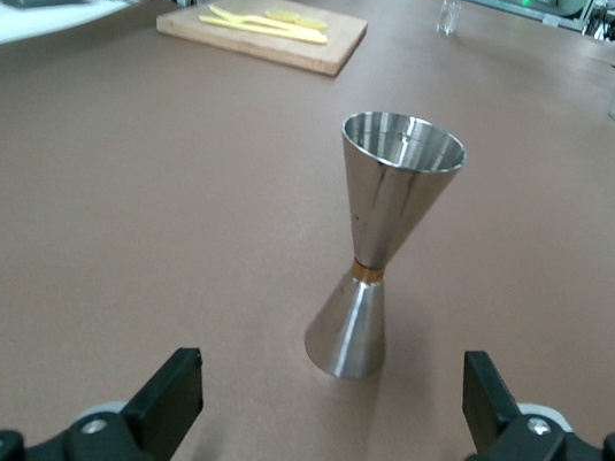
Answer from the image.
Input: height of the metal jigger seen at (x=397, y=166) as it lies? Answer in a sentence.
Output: Its top is 0.113 m up.
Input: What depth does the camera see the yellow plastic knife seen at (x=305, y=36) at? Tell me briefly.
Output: 0.631 m.
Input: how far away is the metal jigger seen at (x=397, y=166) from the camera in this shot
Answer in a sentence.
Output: Its depth is about 0.147 m.
